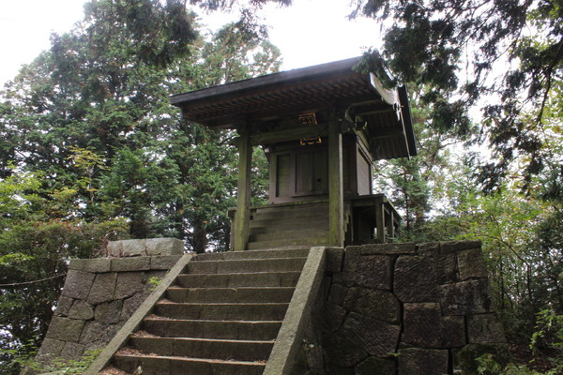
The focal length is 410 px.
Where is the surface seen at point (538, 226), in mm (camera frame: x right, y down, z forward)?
(4012, 609, 6430)

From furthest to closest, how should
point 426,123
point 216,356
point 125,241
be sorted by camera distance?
point 426,123 → point 125,241 → point 216,356

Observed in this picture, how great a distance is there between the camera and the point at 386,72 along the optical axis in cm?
581

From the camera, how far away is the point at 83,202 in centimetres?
1341

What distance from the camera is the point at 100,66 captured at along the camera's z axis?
16.2 metres

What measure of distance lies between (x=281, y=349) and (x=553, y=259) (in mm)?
4754

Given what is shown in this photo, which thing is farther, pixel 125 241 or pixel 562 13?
pixel 125 241

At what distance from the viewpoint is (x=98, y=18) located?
14844mm

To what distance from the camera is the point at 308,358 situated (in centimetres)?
425

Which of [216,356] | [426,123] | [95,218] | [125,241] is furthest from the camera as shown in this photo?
[426,123]

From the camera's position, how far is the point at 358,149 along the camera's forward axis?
9.27 m

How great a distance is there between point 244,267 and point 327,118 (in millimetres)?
3207

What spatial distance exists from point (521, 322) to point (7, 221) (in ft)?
32.9

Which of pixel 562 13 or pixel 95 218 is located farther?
pixel 95 218

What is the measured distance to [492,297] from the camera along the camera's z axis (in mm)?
4332

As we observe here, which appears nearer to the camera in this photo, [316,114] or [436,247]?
[436,247]

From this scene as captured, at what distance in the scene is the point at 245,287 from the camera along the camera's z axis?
5301 mm

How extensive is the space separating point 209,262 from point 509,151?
4.62m

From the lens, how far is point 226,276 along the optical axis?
5.60m

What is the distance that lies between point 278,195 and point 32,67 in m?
13.8

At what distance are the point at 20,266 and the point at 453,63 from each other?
28.4 feet

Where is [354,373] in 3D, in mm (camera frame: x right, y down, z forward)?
(829, 2123, 4688)

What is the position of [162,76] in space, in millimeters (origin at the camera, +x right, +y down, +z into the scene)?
(-4613, -4321, 15984)
